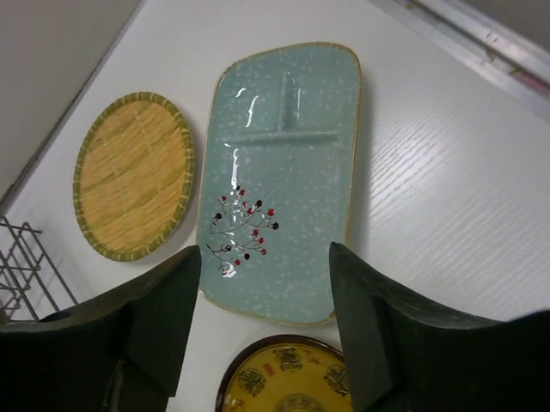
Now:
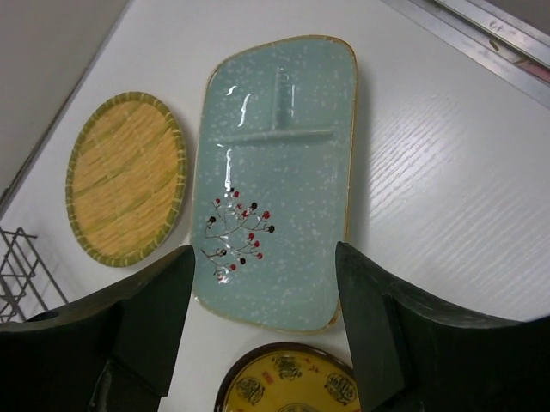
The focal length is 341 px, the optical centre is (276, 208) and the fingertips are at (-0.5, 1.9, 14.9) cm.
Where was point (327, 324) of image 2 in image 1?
[329, 317]
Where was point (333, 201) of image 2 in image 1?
[335, 200]
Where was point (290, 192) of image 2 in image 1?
[294, 191]
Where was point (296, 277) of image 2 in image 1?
[299, 272]
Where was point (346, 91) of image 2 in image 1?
[350, 96]
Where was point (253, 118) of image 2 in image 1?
[260, 120]
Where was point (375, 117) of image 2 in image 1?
[377, 120]
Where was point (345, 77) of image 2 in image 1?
[349, 82]
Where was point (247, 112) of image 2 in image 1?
[254, 114]
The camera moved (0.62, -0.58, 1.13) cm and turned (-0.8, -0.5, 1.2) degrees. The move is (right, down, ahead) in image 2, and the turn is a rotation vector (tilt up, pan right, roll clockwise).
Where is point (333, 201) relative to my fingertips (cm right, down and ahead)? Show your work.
In image 1: (335, 200)
Lens distortion: small
With the camera's turn undone = (335, 200) rotated by (0.8, 0.5, -1.2) degrees = (338, 194)
Disparity in y = 194 - 201 = -7 px, too small to triangulate
Estimated depth: about 25.4 cm
Right of the camera = (x - centre x) * depth / focal length = (333 - 276) * 25.4 / 341 = 4.2 cm
Down from the camera = (y - centre y) * depth / focal length = (201 - 208) * 25.4 / 341 = -0.5 cm
From the fingertips = (right, down, depth) - fingertips = (4.2, -0.5, 25.4) - (-0.5, 1.9, 14.9) = (4.7, -2.4, 10.5) cm
Would the fingertips close on that exact spot? no
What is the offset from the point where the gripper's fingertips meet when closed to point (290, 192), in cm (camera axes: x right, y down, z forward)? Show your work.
In image 1: (294, 191)
Lens distortion: small
With the camera's turn undone = (294, 191) rotated by (0.8, 0.5, -1.2) degrees = (297, 186)
Disparity in x = 297 - 290 = 7 px, too small to triangulate
Estimated depth: about 27.0 cm
Right of the camera = (x - centre x) * depth / focal length = (290 - 276) * 27.0 / 341 = 1.1 cm
Down from the camera = (y - centre y) * depth / focal length = (192 - 208) * 27.0 / 341 = -1.3 cm
From the fingertips = (right, down, depth) - fingertips = (1.1, -1.3, 27.0) - (-0.5, 1.9, 14.9) = (1.6, -3.2, 12.1) cm
Would the fingertips close on that exact spot? no
